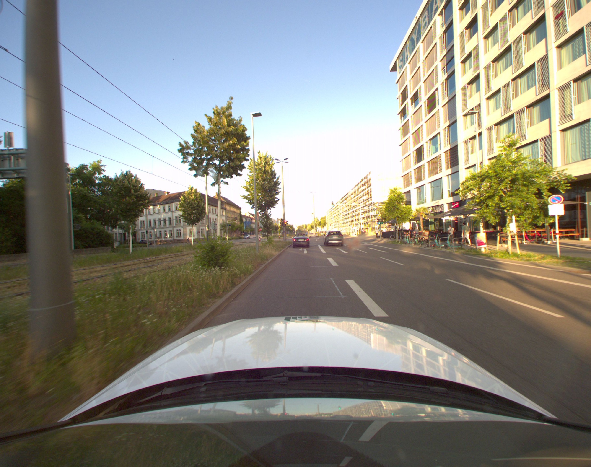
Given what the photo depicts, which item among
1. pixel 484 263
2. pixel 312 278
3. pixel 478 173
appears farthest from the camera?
pixel 478 173

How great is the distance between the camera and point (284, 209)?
1321 inches

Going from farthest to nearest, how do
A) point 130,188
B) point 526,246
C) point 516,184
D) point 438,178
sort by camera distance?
point 438,178 → point 130,188 → point 526,246 → point 516,184

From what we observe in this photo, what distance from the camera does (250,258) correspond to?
10.3 m

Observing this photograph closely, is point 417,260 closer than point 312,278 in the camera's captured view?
No

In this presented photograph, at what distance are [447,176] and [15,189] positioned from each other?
48319 millimetres

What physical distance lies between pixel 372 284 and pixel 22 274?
13.8 m

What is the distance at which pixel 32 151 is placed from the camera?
2.54 metres

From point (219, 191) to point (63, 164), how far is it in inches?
199

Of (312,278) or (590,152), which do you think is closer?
(312,278)

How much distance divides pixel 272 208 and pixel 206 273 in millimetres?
12222

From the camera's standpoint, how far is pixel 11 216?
21.1 m

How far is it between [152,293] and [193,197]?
25102 mm

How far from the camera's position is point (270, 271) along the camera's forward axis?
28.5 feet

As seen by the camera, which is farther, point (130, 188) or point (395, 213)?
point (395, 213)

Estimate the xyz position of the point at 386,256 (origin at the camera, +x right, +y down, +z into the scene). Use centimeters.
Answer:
(530, 144, 1345)

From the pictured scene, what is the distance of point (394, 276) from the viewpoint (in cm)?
748

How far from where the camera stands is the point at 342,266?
981 centimetres

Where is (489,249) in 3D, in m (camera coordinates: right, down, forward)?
(12.13, 1.11, 14.15)

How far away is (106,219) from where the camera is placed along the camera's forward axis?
50.4 m

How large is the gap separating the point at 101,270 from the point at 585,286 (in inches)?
676

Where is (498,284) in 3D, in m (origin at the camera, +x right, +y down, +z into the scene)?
(5.47, 1.41, 6.08)

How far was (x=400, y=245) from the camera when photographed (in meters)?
23.3
